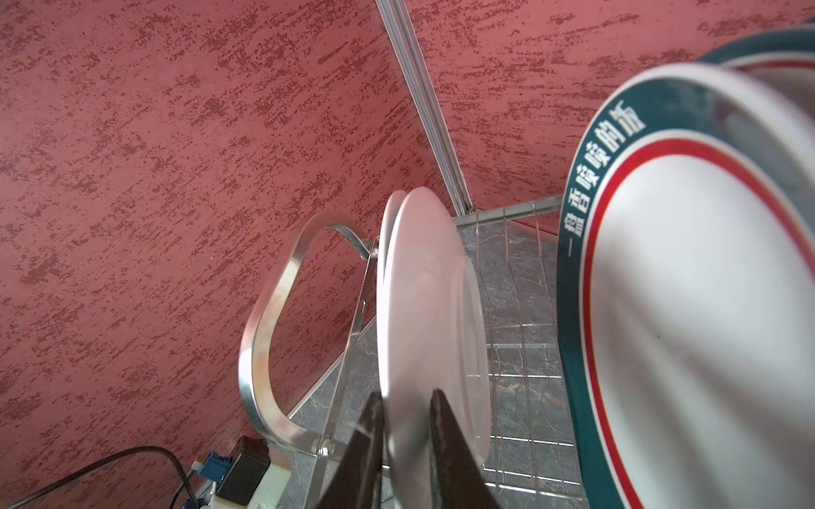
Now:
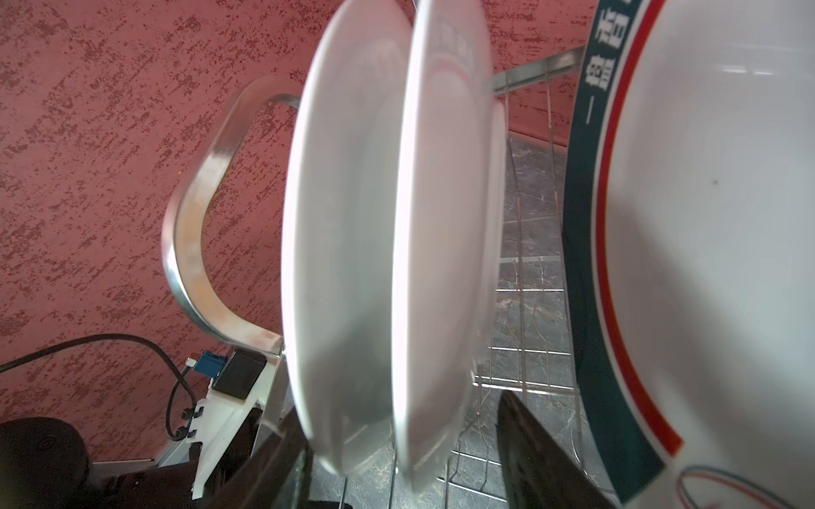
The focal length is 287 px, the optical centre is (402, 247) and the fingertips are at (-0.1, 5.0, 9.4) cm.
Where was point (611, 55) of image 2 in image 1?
[581, 216]
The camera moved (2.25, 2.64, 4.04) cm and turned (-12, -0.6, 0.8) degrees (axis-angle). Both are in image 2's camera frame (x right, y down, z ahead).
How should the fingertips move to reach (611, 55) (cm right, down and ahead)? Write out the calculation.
Match in image 1: (581, 216)
Lens distortion: small, but non-square pixels can throw off triangulation
Depth by eye ≈ 13.7 cm
Right of the camera ≈ 10.0 cm
Down from the camera ≈ -8.6 cm
From the fingertips = (right, down, depth) − fingertips = (10.0, -8.6, 13.7) − (-0.1, 5.0, 9.4) = (10.1, -13.6, 4.3) cm
Between the fingers? no
